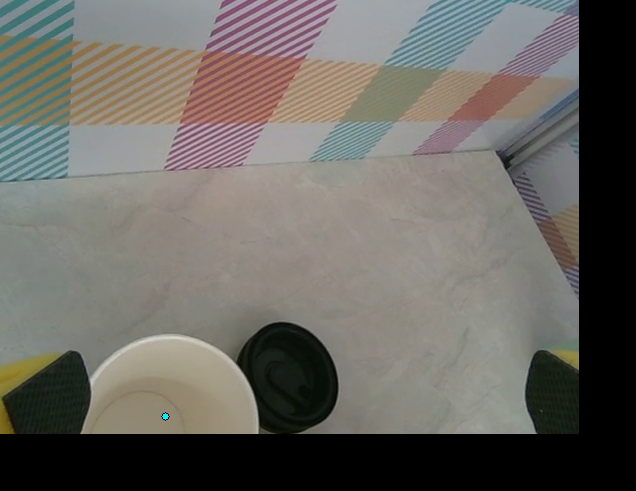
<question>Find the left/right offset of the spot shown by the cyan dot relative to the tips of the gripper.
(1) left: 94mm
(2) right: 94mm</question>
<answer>1</answer>
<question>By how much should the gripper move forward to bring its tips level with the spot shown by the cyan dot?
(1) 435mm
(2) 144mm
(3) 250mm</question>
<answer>2</answer>
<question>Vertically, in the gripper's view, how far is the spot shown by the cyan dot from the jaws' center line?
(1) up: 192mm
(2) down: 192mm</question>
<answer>2</answer>
